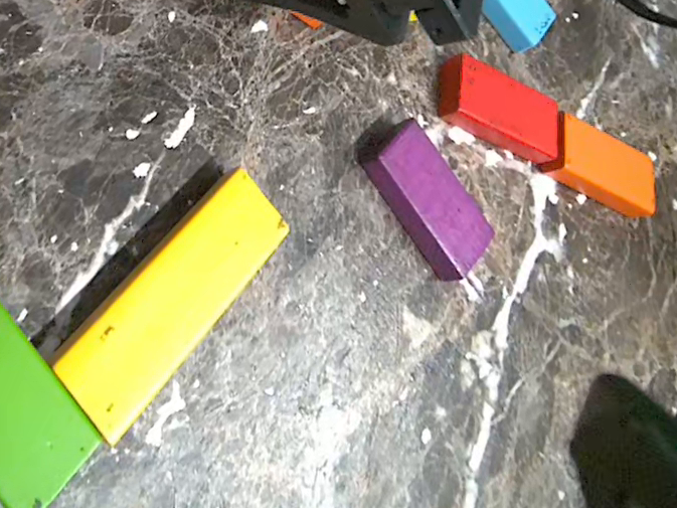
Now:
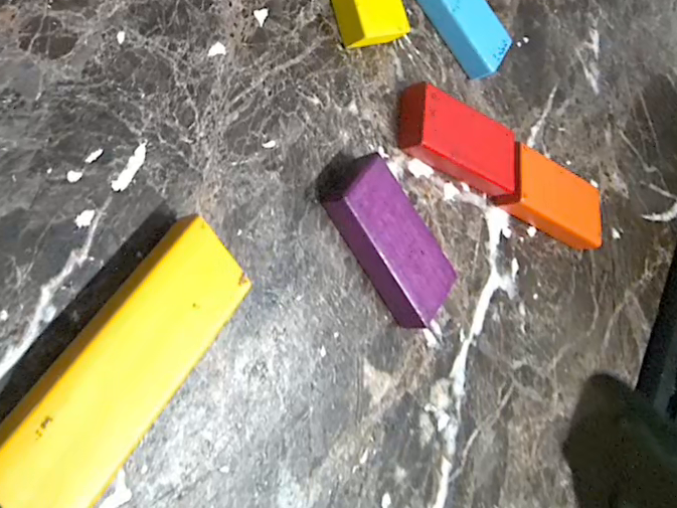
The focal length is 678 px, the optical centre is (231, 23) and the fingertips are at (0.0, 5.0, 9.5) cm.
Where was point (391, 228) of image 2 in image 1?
[427, 187]
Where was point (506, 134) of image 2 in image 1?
[550, 104]
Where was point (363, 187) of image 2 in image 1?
[398, 149]
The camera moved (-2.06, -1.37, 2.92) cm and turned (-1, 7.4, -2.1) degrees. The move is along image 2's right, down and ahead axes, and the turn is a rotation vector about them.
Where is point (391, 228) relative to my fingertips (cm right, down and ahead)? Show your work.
Match in image 1: (427, 187)
Lens distortion: small
Corrected for the turn = (427, 187) rotated by (1, -7.4, 2.1) degrees = (329, 175)
Shift in x = 329 - 391 = -62 px
Pixels from centre = 329 - 231 = 98 px
Depth = (focal length × move right - pixels from centre × move ahead) / shift = (678 × (-2.06) - 98 × 2.92) / (-62) = (-1396.68 - 286.16) / (-62) = -1682.84 / (-62) = 27.1 cm
Right of the camera ≈ 6.5 cm
Down from the camera ≈ 7.7 cm
Offset = (right, down, depth) - fingertips = (6.5, 7.7, 27.1) - (0.0, 5.0, 9.5) = (6.5, 2.7, 17.6) cm
Between the fingers? no
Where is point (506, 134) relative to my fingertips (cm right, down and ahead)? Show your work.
Match in image 1: (550, 104)
Lens distortion: small
Corrected for the turn = (550, 104) rotated by (1, -7.4, 2.1) degrees = (445, 98)
Shift in x = 445 - 506 = -61 px
Pixels from centre = 445 - 231 = 214 px
Depth = (focal length × move right - pixels from centre × move ahead) / shift = (678 × (-2.06) - 214 × 2.92) / (-61) = (-1396.68 - 624.88) / (-61) = -2021.56 / (-61) = 33.1 cm
Right of the camera ≈ 13.5 cm
Down from the camera ≈ 5.1 cm
Offset = (right, down, depth) - fingertips = (13.5, 5.1, 33.1) - (0.0, 5.0, 9.5) = (13.5, 0.1, 23.6) cm
Between the fingers? no
